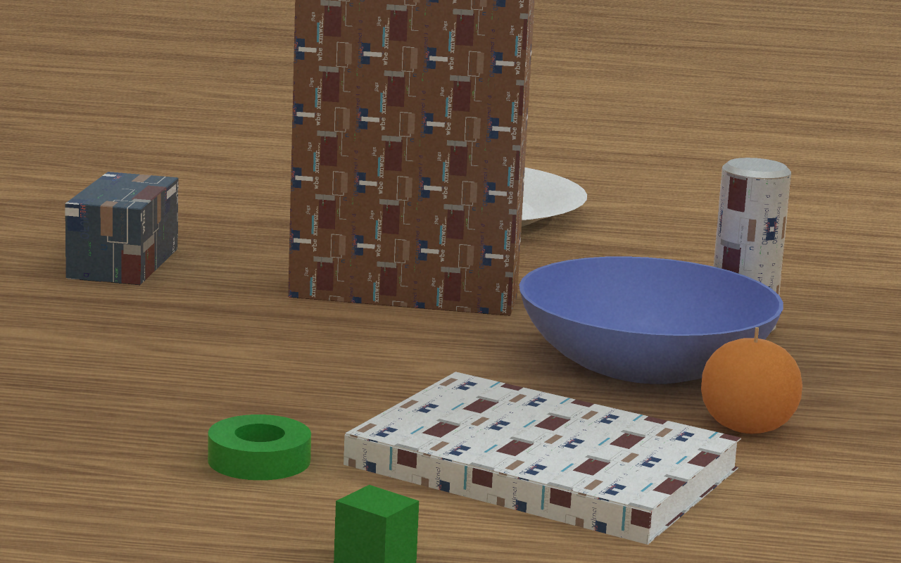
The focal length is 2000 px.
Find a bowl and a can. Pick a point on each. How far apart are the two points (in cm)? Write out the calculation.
Bowl: pixel (646, 310), depth: about 155.8 cm
Can: pixel (753, 219), depth: about 153.3 cm
Gap across the image: about 10.6 cm
Depth gap = 155.8 - 153.3 = 2.5 cm
Straight-line distance = sqrt(gap across the image^2 + depth gap^2) = sqrt(10.6^2 + 2.5^2) = 10.9 cm
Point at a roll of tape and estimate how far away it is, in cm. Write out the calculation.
Location: (259, 447)
Edge pixels: (208, 447), (310, 447)
Size in the image = 310 - 208 = 102 px
Actual size: about 6.4 cm
Distance from the camera = focal length * actual size / size in the image = 2000 * 6.4 / 102 = 125.5 cm
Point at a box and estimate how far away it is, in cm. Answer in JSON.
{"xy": [121, 228], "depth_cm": 161.1}
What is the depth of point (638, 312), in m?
1.556
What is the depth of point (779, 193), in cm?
153.2
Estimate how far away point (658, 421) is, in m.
1.319
